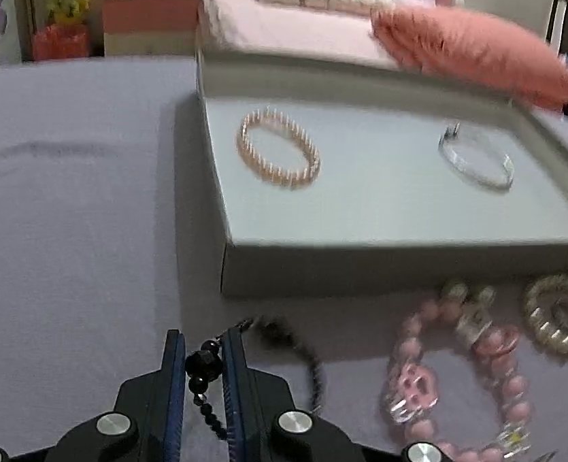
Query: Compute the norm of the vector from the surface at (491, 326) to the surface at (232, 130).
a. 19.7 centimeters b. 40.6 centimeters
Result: a
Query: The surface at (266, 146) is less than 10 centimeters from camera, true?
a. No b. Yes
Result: a
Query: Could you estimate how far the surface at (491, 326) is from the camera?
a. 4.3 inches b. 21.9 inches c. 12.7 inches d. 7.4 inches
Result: d
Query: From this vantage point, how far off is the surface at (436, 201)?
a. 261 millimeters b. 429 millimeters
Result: a
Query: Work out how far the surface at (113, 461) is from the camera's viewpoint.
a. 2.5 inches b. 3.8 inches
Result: a
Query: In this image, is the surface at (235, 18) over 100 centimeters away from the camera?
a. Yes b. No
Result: a
